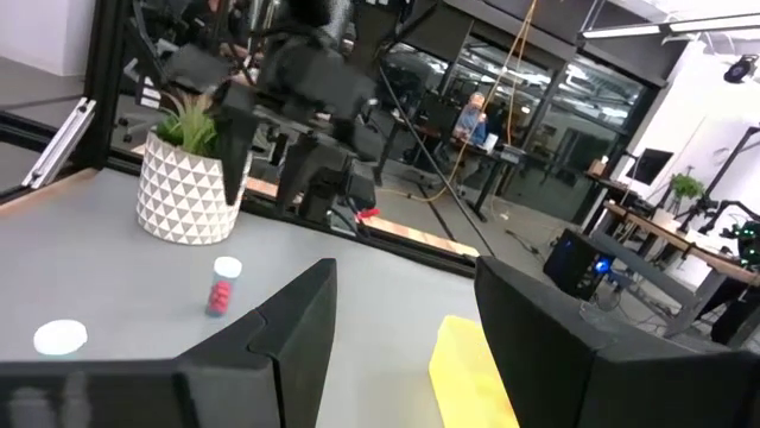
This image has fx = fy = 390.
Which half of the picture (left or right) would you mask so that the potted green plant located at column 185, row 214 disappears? left
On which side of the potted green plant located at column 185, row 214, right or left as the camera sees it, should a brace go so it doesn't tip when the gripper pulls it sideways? right
